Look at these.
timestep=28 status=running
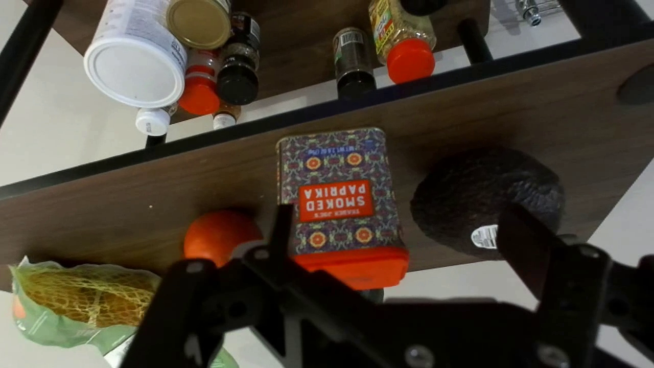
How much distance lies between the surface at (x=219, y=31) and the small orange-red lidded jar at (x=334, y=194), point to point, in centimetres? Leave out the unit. 32.2
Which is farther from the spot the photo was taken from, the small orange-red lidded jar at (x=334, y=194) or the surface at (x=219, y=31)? surface at (x=219, y=31)
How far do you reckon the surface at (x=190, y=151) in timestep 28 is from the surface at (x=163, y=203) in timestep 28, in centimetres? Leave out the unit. 7.2
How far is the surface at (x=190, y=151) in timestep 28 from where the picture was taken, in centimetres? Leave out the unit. 23.1
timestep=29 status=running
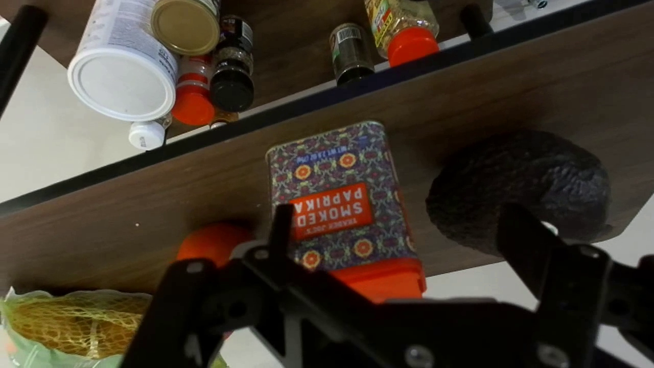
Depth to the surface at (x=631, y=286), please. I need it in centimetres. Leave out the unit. 11.1
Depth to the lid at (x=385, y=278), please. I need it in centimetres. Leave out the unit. 15.1
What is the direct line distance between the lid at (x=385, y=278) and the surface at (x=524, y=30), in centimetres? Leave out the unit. 12.6
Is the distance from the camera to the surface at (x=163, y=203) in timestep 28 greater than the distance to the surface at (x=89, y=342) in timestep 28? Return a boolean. False
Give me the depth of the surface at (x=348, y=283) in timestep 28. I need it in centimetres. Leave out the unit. 20.0
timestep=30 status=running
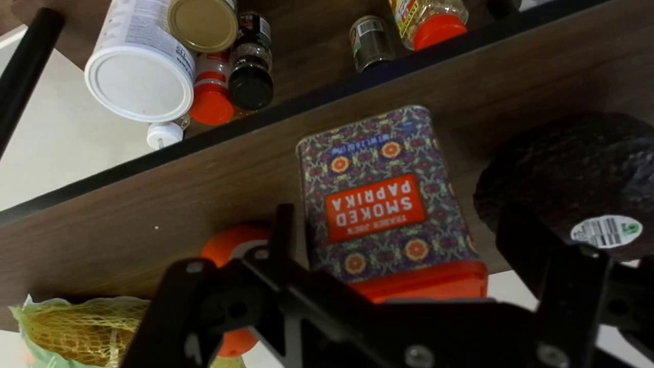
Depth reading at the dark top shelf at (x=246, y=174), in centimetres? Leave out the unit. 20.4
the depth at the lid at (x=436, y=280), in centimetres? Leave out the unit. 13.0
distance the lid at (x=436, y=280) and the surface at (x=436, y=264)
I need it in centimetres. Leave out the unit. 0.6
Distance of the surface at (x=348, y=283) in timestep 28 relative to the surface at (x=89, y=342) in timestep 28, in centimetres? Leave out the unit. 35.7
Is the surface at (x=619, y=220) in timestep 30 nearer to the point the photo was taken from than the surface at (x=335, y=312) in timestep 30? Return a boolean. False
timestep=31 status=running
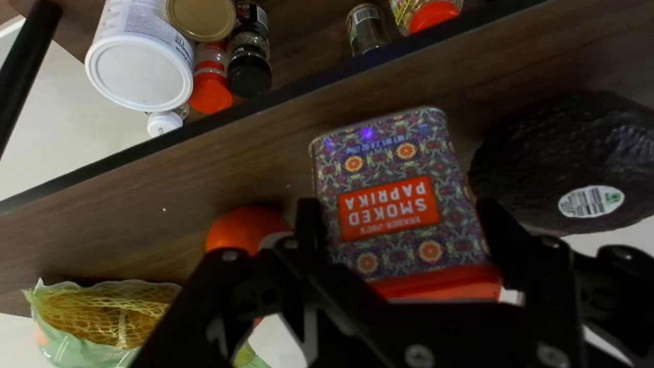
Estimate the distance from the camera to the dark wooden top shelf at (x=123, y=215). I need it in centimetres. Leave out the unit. 24.7
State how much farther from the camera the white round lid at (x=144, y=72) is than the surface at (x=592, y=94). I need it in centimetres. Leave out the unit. 22.1
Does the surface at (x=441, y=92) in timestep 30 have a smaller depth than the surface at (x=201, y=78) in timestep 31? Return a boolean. True
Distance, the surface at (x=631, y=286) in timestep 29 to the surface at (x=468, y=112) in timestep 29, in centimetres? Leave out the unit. 11.4
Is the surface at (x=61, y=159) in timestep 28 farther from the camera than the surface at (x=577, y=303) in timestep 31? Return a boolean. True
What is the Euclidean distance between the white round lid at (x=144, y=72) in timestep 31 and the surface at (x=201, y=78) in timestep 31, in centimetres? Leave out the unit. 6.2
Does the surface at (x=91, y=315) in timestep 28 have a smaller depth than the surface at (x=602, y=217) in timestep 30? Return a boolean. False
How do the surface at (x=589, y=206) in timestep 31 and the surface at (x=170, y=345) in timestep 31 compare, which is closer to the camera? surface at (x=170, y=345) in timestep 31
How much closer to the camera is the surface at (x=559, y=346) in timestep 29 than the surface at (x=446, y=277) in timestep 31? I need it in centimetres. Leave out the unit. 5.7
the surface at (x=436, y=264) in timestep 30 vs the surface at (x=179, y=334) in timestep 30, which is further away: surface at (x=436, y=264) in timestep 30
